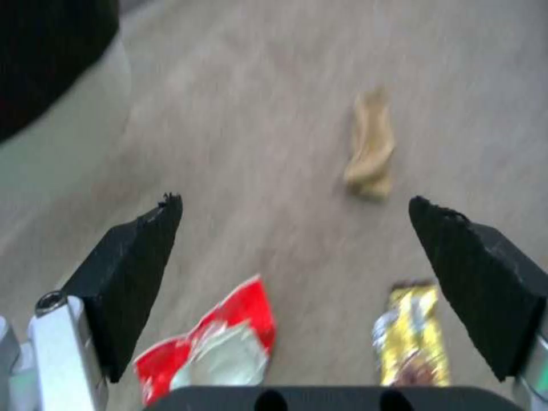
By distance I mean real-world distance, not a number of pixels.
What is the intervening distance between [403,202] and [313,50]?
39.1 cm

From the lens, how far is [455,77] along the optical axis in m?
0.613

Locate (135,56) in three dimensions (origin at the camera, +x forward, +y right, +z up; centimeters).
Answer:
(70.1, -35.5, 28.6)

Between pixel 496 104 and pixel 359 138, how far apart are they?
1.059 ft

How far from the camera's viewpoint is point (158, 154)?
0.517 meters

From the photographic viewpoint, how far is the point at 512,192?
449 mm

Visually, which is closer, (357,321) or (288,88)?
(357,321)

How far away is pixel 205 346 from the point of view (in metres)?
0.278

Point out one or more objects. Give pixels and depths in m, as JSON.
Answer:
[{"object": "yellow-red snack wrapper", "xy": [412, 334], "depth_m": 0.325}]

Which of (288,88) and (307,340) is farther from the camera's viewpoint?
(288,88)

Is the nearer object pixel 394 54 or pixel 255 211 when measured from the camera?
pixel 255 211

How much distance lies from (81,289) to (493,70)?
2.651ft

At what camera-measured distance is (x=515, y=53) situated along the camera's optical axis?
653 millimetres

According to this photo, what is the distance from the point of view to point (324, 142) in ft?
1.704

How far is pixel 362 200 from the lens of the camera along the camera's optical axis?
450 millimetres

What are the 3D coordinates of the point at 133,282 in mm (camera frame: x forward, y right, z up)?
(86, -44, -18)

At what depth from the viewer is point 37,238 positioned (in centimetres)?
43.2

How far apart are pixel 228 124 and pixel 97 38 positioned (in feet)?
1.077
